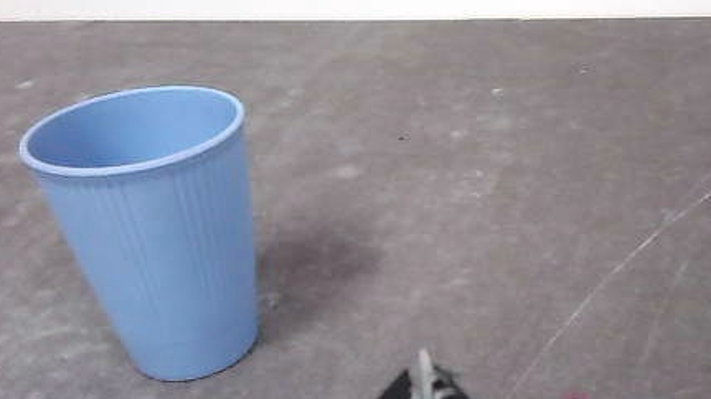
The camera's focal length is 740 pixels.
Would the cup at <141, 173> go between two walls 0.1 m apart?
Yep.
